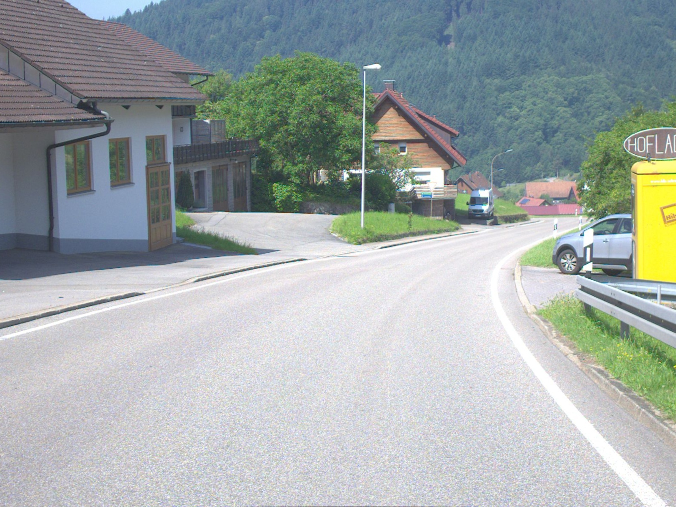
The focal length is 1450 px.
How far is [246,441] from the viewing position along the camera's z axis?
10.1 m

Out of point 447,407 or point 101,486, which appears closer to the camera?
point 101,486

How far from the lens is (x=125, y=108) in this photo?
4469 cm

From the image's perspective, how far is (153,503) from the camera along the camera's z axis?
788 centimetres

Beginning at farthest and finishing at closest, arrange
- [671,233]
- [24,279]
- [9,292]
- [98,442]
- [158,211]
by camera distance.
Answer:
1. [158,211]
2. [24,279]
3. [9,292]
4. [671,233]
5. [98,442]

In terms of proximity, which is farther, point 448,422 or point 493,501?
point 448,422

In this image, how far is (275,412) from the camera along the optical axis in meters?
11.5

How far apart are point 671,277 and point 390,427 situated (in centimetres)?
1216

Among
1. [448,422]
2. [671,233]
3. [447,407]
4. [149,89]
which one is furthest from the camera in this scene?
[149,89]

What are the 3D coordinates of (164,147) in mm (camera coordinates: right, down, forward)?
(-5925, -3606, 49574)

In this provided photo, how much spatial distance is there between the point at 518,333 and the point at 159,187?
3016 cm

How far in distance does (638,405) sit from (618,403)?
72 cm

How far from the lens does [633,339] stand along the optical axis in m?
15.3

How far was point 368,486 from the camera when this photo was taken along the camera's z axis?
27.3ft

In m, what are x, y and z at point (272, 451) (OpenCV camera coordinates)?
(-0.43, 1.31, 9.64)

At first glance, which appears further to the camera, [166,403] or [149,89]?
[149,89]

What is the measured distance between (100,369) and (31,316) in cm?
615

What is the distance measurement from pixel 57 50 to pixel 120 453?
109 feet

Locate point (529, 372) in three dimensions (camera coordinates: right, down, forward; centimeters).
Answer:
(193, 120, 1461)

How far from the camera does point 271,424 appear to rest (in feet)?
35.5

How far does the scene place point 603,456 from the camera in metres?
9.49

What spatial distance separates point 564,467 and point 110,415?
3781 millimetres

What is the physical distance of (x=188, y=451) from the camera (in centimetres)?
955
